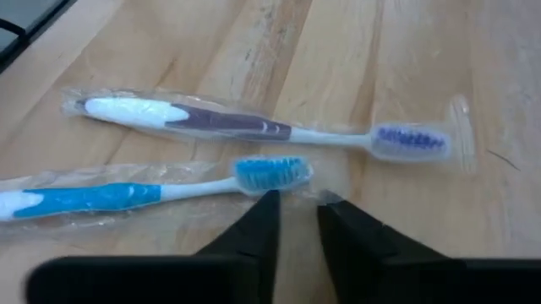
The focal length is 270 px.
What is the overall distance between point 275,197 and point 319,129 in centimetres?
4.9

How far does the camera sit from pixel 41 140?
0.145 metres

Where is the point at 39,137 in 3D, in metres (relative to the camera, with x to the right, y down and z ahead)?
(-0.125, -0.009, 0.147)

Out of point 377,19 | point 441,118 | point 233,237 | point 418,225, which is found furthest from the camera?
point 377,19

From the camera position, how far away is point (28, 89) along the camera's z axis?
0.167 m

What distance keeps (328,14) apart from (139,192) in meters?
0.154

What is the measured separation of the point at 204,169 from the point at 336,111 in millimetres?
70

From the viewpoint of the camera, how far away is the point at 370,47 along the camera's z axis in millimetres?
158

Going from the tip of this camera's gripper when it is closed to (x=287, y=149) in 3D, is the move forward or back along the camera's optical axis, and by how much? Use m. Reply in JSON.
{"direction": "forward", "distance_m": 0.019}

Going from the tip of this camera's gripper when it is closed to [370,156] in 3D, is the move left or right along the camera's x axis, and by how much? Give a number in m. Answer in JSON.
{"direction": "right", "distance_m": 0.034}

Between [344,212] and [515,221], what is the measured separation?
7.4 centimetres

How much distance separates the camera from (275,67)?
157 millimetres

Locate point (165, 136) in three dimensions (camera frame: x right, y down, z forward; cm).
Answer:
(-5.3, -0.9, 13.8)

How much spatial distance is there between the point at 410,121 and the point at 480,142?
0.099 ft

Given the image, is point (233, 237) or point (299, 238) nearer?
point (233, 237)

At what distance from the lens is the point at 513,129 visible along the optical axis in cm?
12.2

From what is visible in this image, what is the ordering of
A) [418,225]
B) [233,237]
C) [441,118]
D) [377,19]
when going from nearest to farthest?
[233,237] < [418,225] < [441,118] < [377,19]

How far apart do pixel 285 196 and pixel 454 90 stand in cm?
10.2

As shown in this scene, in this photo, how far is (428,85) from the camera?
139 millimetres

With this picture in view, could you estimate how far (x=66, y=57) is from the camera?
7.08 inches

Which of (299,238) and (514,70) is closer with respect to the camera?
(299,238)

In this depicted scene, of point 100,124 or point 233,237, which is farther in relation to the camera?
point 100,124

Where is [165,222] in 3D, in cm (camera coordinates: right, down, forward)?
(-4.4, 2.9, 11.4)

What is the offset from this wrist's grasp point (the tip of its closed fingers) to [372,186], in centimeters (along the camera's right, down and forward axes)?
(3.2, -0.5, 0.6)

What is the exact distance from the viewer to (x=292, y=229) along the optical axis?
0.109 m

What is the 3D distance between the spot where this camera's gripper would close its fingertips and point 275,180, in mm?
12

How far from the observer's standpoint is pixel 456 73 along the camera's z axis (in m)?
0.142
